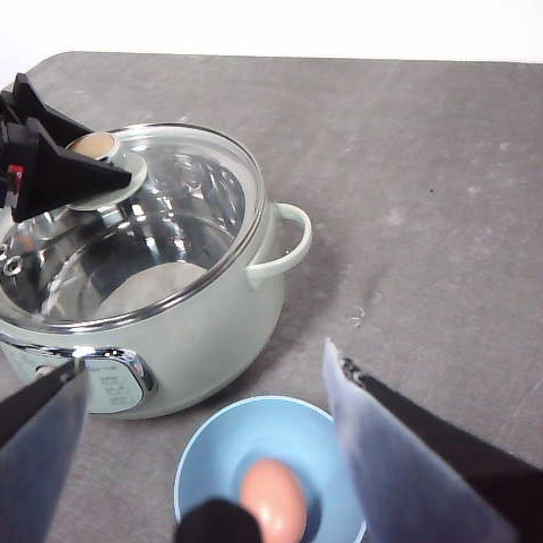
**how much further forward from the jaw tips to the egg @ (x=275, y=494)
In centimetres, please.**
Roughly 13.5 centimetres ahead of the tips.

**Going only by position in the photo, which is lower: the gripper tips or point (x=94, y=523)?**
Point (x=94, y=523) is lower in the photo.

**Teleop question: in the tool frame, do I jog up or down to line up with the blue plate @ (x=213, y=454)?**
Shift down.

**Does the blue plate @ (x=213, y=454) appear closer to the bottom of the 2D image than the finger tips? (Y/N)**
Y.

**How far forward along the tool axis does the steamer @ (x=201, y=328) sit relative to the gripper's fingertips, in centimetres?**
It's 19.5 centimetres.

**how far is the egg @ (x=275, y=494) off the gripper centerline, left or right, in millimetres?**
Looks like 41 millimetres to the right.

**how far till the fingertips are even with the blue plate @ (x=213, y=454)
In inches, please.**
Something like 6.6 inches.

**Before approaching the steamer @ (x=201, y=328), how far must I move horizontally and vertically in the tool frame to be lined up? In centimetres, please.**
You'd move 0.5 centimetres to the left and 9.1 centimetres down.

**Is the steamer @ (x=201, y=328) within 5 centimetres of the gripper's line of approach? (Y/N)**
N

